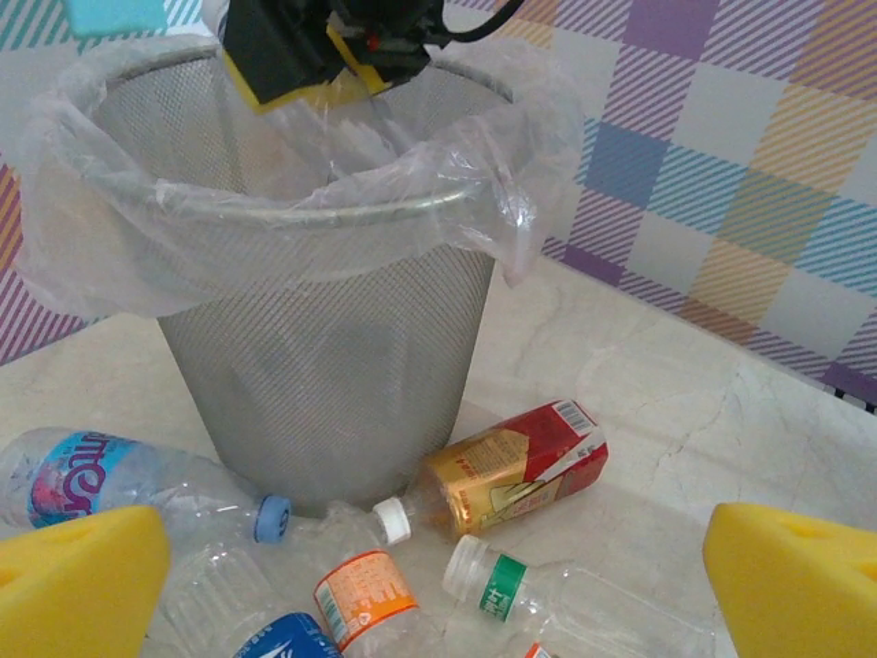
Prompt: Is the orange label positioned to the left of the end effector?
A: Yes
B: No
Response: A

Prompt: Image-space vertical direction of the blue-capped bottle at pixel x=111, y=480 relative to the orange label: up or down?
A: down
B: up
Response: B

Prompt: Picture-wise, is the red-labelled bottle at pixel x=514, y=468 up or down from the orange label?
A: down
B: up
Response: B

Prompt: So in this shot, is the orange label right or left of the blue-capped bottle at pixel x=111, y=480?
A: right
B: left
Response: A

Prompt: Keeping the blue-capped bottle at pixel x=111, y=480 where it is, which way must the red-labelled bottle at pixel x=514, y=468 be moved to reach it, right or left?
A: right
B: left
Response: B

